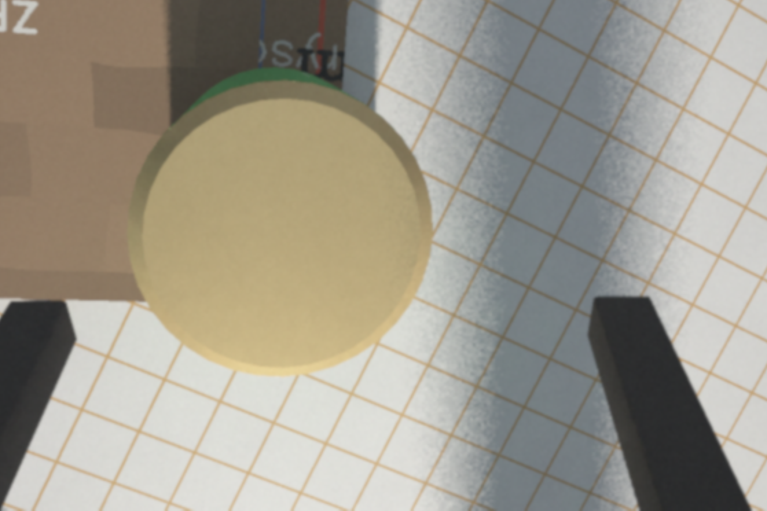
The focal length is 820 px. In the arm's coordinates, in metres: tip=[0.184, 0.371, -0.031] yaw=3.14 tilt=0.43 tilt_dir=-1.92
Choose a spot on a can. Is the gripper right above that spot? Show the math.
Can: at (279, 225)
Where the gripper would land: (310, 241)
Offset right in the picture ≈ -0.007 m
Offset up in the picture ≈ 0.005 m
Picture right, in the arm's axes = (cos(yaw), sin(yaw)) = (cos(3.14), sin(3.14)) = (-1.000, 0.002)
Picture up, in the arm's axes = (-sin(yaw), cos(yaw)) = (-0.002, -1.000)
Move = offset right × picture right + offset up × picture up = -0.007 × (-1.000, 0.002) + 0.005 × (-0.002, -1.000) = (0.007, -0.005) m
New position = tip + move = (0.184, 0.371) + (0.007, -0.005) = (0.191, 0.366) m
Distance to move = √(0.007² + (-0.005)²) = 0.009 m
Lined up (within 0.02 m)? 0.009 < 0.02, so yes
